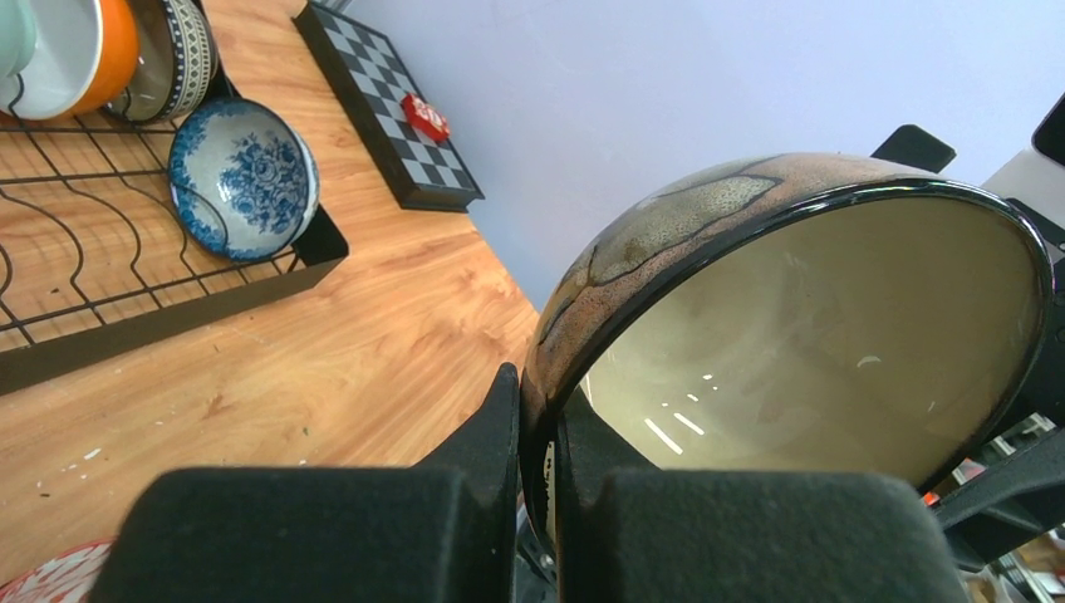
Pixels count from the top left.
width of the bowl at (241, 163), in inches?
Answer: 4.5 in
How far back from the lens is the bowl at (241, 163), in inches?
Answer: 17.2 in
